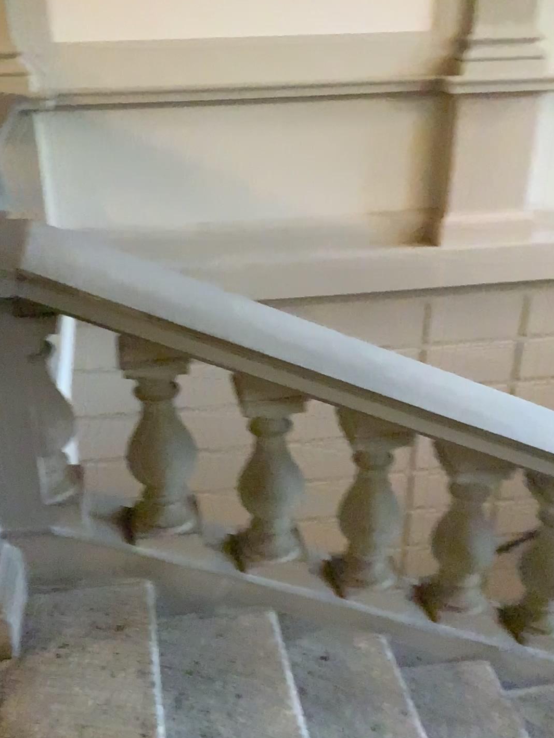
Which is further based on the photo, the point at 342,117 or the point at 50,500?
the point at 342,117

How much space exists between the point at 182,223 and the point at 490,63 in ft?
6.02

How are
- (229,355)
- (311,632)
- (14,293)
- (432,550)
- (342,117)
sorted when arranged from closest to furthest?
(14,293) < (229,355) < (311,632) < (432,550) < (342,117)

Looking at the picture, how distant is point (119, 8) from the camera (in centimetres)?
404

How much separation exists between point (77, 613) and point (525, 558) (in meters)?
1.36

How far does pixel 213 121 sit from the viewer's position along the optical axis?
4365 millimetres

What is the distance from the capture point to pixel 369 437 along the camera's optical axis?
2214mm

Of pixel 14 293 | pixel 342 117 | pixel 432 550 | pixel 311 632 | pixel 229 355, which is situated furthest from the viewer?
pixel 342 117

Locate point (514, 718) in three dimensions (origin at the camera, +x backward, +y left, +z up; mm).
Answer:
(-2418, -688, -1015)

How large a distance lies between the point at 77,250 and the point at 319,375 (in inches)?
24.9

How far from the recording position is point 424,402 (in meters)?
2.10

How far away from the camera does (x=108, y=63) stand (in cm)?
413

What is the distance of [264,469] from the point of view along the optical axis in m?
2.18

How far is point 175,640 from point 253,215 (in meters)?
2.88

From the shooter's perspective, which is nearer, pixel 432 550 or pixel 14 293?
pixel 14 293

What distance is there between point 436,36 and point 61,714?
150 inches

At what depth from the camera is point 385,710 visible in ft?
7.22

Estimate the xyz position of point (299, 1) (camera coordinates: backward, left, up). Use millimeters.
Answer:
(-4183, -113, 1854)

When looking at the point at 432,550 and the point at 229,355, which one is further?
the point at 432,550

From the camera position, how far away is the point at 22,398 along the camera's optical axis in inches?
76.9

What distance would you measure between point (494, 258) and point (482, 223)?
215 millimetres

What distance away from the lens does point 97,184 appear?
14.3 ft

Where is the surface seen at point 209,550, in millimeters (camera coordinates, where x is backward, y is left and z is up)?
(-2241, 183, -495)
